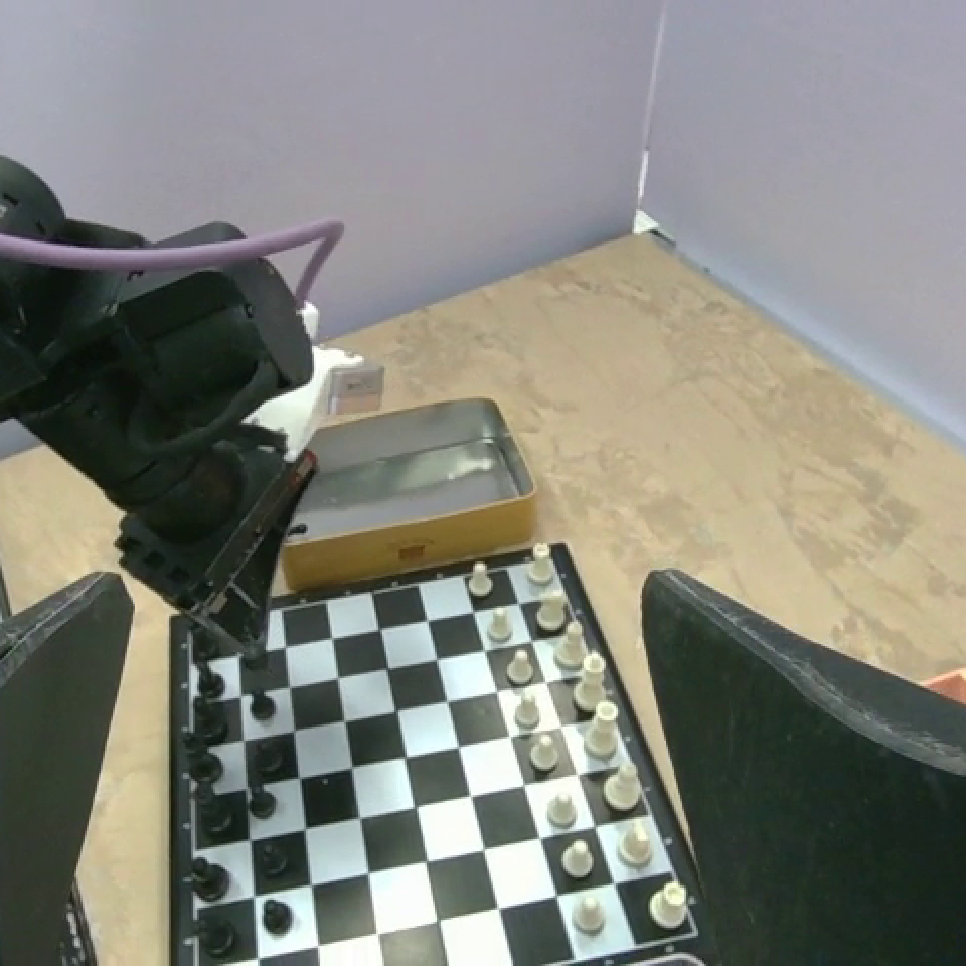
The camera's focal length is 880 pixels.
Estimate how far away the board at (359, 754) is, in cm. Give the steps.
Actual span ≈ 28.6 cm
Edge pixels: (172, 754), (649, 754)
Apparent span = 649 − 172 = 477 px
Distance = focal length × actual span ÷ apparent span = 880 × 28.6 ÷ 477 = 52.8 cm
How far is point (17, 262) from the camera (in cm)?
30.6
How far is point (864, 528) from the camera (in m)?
0.635
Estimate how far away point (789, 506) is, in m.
0.655
